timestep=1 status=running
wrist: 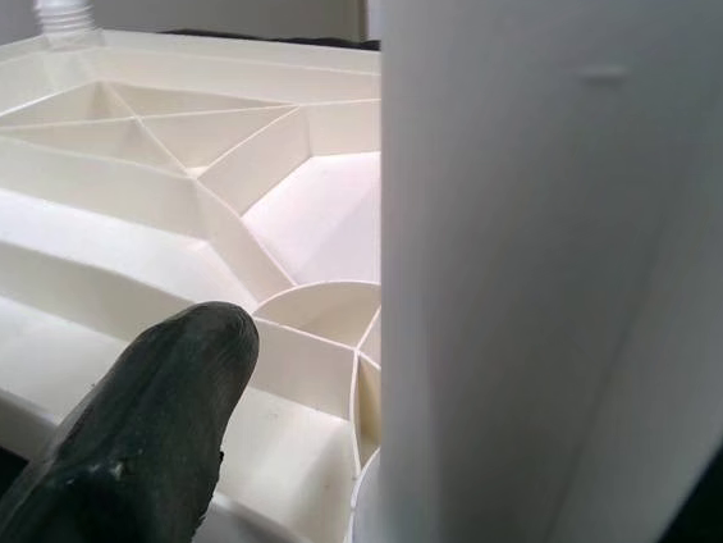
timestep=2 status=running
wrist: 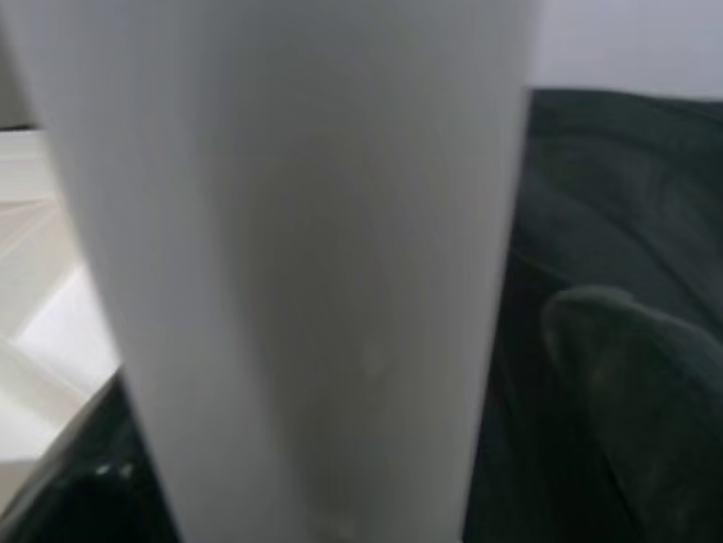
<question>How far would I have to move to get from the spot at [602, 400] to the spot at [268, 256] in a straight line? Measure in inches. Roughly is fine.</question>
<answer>2 in</answer>
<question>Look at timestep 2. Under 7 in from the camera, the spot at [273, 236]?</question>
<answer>Yes</answer>
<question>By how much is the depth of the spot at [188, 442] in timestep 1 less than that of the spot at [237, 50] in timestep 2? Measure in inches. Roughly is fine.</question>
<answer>1 in</answer>
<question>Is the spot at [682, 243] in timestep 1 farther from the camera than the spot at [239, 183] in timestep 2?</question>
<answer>No</answer>
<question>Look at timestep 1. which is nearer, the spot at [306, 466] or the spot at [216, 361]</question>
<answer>The spot at [216, 361]</answer>
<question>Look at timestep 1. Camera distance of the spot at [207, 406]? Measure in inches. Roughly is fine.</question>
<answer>3 in</answer>
